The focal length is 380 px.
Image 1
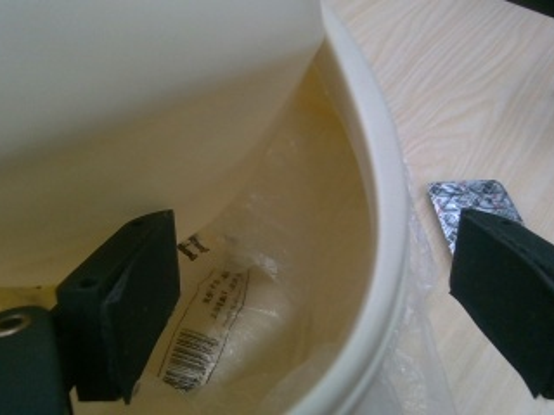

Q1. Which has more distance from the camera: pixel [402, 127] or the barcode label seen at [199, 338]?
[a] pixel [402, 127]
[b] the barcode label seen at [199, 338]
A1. [a] pixel [402, 127]

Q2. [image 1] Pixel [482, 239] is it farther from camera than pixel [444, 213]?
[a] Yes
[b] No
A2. [b] No

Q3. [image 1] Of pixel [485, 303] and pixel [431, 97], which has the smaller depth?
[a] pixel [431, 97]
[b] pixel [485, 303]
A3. [b] pixel [485, 303]

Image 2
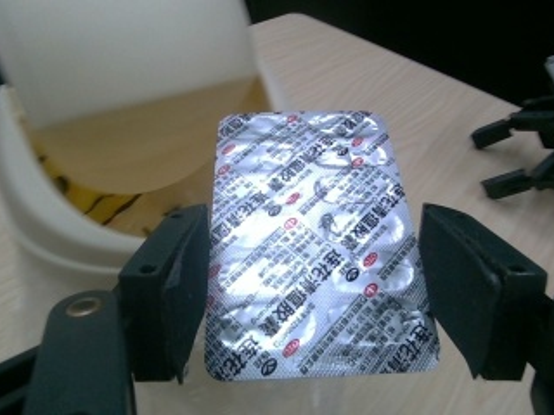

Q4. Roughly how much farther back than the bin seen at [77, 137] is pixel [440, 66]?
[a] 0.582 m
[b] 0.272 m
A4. [a] 0.582 m

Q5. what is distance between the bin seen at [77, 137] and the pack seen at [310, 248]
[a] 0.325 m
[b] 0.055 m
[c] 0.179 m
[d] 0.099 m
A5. [d] 0.099 m

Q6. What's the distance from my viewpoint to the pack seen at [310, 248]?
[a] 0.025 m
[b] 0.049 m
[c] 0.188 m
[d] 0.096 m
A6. [d] 0.096 m

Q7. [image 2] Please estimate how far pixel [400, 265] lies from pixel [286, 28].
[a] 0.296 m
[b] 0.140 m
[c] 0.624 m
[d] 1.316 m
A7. [c] 0.624 m

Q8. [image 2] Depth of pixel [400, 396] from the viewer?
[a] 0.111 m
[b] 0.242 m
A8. [b] 0.242 m

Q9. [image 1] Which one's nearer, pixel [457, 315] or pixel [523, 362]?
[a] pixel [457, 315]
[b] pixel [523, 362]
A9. [b] pixel [523, 362]

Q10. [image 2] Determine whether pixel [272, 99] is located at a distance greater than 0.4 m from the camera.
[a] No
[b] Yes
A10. [a] No

